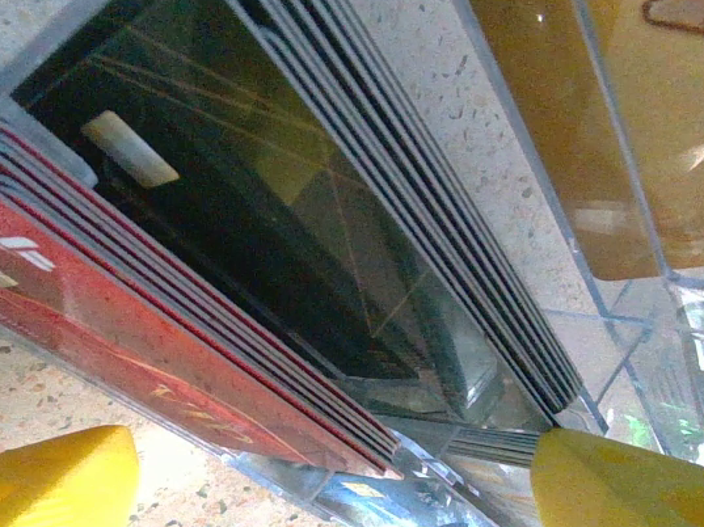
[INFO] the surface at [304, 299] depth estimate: 7.3 cm
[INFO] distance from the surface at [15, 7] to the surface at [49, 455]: 7.8 cm
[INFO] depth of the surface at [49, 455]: 7.5 cm
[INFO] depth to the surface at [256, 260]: 6.8 cm
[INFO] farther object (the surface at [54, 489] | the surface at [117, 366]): the surface at [117, 366]
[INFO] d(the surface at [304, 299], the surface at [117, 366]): 4.4 cm
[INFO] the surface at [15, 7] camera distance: 8.8 cm
